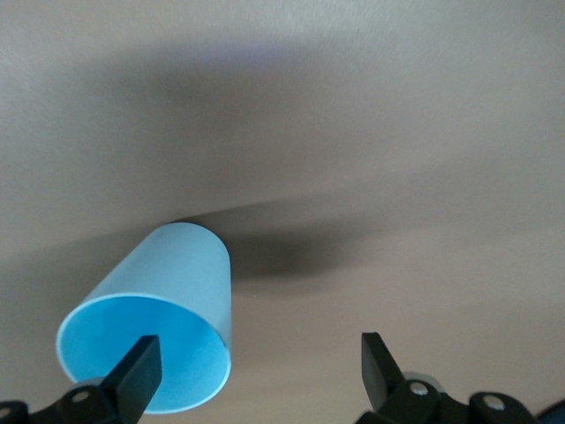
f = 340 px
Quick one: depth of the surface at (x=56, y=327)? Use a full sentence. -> The camera sees the surface at (x=56, y=327) at a depth of 10 inches.
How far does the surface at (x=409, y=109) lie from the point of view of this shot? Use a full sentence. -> The distance between the lens and the surface at (x=409, y=109) is 7 inches.
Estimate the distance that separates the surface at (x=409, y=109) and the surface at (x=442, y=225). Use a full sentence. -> The 3D distance between the surface at (x=409, y=109) and the surface at (x=442, y=225) comes to 3 inches.
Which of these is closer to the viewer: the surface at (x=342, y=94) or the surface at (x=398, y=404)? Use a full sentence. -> Of the surface at (x=342, y=94) and the surface at (x=398, y=404), the one in front from the camera's view is the surface at (x=398, y=404).
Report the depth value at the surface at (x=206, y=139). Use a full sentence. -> From the viewpoint of this photo, the surface at (x=206, y=139) is 7 inches away.
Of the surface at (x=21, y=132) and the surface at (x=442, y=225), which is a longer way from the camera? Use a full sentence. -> Of the surface at (x=21, y=132) and the surface at (x=442, y=225), the more distant from the viewpoint is the surface at (x=442, y=225).
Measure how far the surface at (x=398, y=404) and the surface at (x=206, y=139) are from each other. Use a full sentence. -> The estimated distance from the surface at (x=206, y=139) to the surface at (x=398, y=404) is 6 inches.
